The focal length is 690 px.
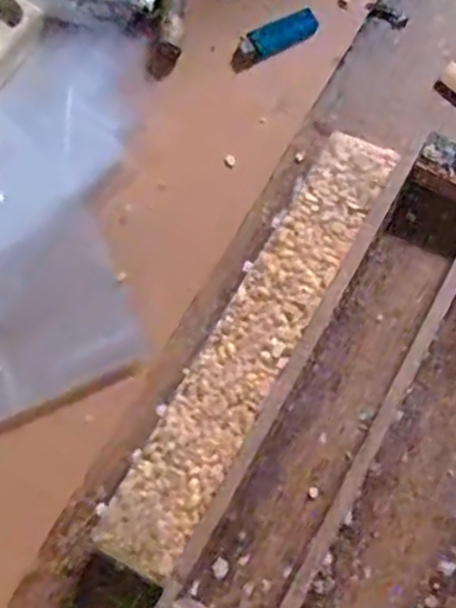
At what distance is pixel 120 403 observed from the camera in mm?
589

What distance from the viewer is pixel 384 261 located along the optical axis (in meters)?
0.575

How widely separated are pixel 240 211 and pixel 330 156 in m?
0.104

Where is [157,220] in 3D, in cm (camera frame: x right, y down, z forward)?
(-6.0, -7.5, 64.3)

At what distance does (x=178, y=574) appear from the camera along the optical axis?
0.494m

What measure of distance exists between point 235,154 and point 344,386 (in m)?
0.244

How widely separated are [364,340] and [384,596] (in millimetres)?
195

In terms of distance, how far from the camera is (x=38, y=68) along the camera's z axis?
69.5cm

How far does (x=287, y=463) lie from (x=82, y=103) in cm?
38.6

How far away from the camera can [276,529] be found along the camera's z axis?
52.7 centimetres

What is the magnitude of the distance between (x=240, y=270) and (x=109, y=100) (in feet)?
0.728

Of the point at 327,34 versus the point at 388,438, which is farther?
the point at 327,34

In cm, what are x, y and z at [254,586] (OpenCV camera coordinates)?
(2.2, 20.8, 51.5)

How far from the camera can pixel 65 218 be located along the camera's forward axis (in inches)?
25.67

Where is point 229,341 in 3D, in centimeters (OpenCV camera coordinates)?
(0.3, 2.8, 53.4)

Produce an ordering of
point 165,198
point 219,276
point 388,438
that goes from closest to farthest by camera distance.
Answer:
point 388,438 < point 219,276 < point 165,198

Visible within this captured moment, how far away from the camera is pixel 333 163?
565 mm

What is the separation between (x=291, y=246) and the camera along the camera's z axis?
547 mm

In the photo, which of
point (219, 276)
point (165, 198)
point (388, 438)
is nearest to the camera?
point (388, 438)

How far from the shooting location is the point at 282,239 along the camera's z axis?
0.551 metres

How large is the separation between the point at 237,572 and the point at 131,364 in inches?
7.46

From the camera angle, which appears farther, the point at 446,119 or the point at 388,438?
the point at 446,119

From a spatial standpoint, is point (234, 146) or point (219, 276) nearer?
point (219, 276)
